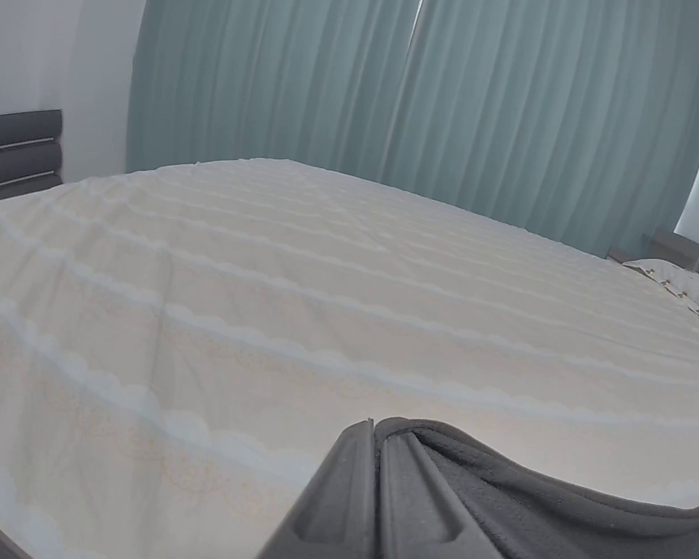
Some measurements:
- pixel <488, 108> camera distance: 110.5 cm
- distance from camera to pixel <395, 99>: 118.8 cm
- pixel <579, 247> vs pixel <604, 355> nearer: Pixel <604, 355>
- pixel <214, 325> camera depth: 18.9 cm
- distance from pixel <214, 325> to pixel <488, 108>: 140.2 cm
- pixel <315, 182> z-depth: 74.6 cm
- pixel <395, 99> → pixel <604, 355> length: 130.3 cm
